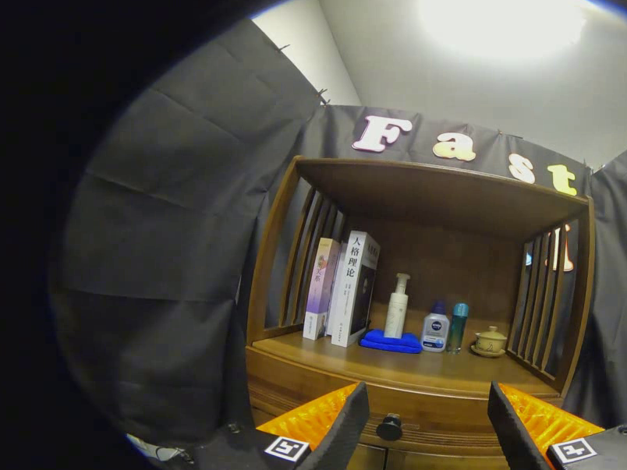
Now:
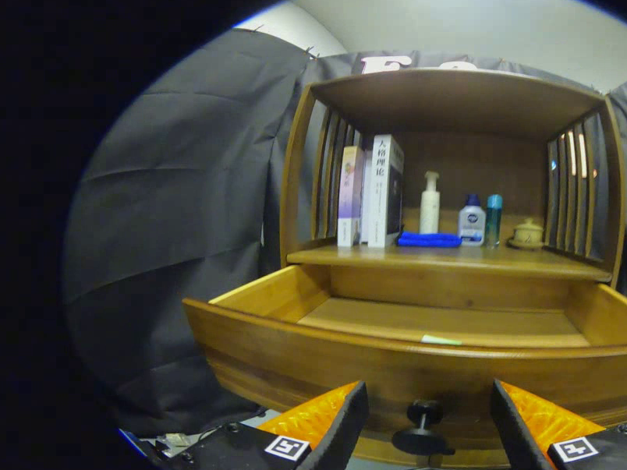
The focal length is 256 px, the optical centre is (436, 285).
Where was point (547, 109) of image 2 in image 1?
[527, 213]
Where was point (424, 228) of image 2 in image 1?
[389, 330]
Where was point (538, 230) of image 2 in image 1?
[500, 339]
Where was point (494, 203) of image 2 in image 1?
[460, 312]
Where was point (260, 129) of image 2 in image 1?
[255, 179]
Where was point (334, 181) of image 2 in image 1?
[308, 266]
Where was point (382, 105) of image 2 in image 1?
[365, 193]
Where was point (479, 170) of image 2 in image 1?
[453, 266]
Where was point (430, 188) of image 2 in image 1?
[400, 289]
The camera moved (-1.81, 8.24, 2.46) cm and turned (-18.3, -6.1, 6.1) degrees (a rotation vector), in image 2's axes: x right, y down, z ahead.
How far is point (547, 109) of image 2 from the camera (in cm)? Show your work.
Same point in image 1: (527, 213)
Lens distortion: too large to triangulate
Depth by eye ≈ 37.4 cm
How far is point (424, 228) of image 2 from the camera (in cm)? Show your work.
Same point in image 1: (389, 330)
Lens distortion: too large to triangulate
Depth by eye ≈ 58.9 cm
